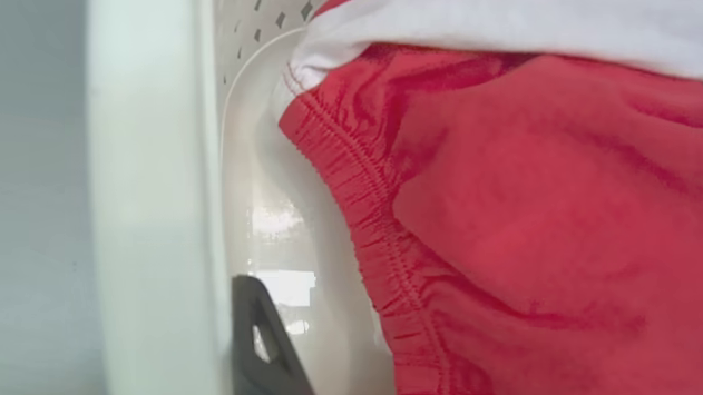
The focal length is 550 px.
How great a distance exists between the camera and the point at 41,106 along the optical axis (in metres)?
0.221

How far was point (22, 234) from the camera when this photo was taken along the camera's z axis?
206 millimetres

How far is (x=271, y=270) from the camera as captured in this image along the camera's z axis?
0.593 ft

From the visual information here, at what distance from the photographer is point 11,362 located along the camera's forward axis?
0.193m

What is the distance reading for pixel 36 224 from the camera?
209 mm

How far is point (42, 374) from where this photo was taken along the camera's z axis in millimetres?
194

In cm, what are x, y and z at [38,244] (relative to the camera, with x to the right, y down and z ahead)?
(-13.0, 1.8, 20.7)

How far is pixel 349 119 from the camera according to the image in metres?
0.171

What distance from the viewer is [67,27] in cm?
23.0

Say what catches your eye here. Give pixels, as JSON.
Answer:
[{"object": "handle", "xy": [145, 184]}]
